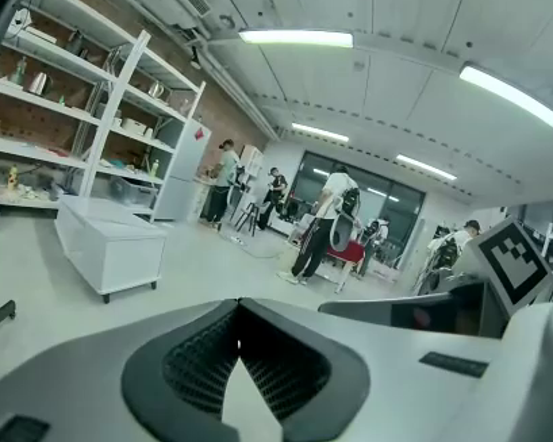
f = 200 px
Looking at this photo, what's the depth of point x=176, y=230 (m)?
~2.626 m
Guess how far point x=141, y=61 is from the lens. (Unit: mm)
~1559 mm
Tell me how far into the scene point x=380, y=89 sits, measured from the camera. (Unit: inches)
~98.6 in
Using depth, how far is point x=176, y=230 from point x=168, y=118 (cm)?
~163.0 cm
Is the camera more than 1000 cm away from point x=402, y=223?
no
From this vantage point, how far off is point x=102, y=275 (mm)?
~868 mm
